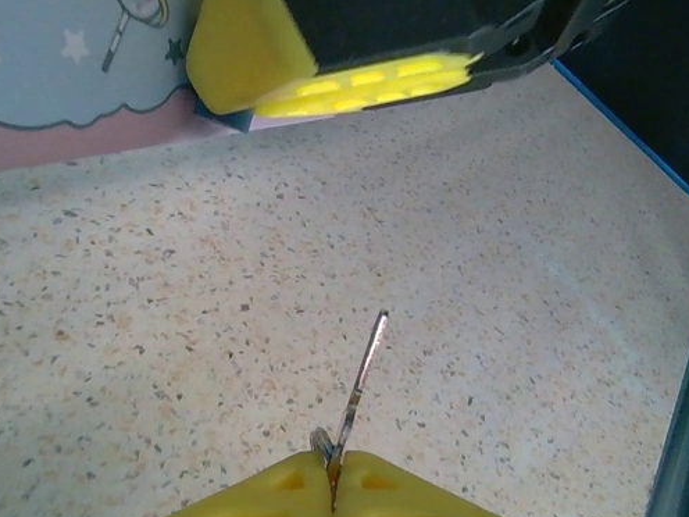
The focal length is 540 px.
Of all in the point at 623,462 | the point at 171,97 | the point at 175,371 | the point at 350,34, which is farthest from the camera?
the point at 623,462

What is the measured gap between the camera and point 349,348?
0.228 meters

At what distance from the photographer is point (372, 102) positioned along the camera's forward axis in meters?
0.155

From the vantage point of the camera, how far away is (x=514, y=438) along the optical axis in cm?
24.4

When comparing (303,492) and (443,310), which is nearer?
(303,492)

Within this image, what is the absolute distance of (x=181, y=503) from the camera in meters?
0.158

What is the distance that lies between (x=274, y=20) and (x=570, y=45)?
7.4 centimetres

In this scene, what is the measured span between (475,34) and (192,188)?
0.162 meters

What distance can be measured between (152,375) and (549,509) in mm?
175

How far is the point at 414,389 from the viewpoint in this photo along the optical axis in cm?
23.2

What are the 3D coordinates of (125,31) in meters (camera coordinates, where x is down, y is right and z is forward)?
(-0.054, -0.052, 0.129)

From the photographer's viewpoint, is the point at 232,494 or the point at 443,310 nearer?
the point at 232,494

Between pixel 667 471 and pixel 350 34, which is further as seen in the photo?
pixel 667 471

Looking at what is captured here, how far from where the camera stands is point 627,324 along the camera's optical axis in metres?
0.357

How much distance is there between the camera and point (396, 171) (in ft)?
1.079

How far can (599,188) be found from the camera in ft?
1.551

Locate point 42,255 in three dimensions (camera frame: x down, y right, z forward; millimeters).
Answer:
(-1, -106, 185)

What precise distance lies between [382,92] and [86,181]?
0.132 m

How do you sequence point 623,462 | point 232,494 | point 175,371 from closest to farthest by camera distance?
1. point 232,494
2. point 175,371
3. point 623,462

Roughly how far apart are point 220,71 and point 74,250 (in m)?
0.102

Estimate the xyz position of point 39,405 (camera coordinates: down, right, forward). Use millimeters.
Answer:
(44, -91, 155)

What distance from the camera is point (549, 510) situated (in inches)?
8.99
